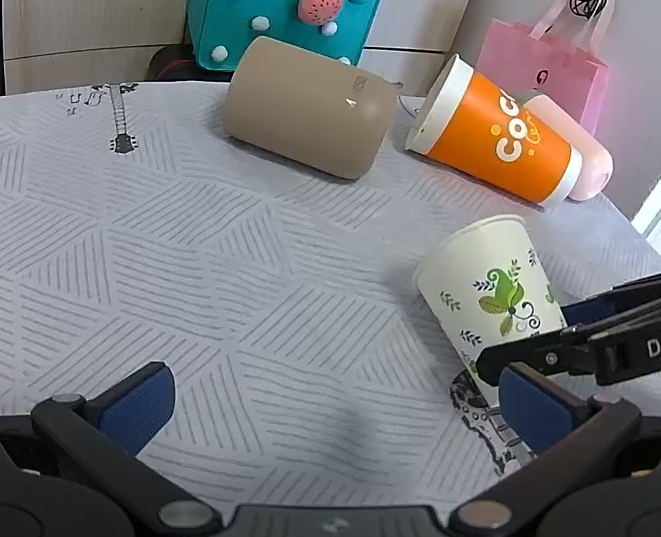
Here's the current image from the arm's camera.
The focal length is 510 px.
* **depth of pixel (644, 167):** 82 centimeters
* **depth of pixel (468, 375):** 26 centimeters
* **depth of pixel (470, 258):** 23 centimeters
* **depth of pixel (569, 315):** 26 centimeters
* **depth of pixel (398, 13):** 106 centimeters
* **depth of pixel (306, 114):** 31 centimeters
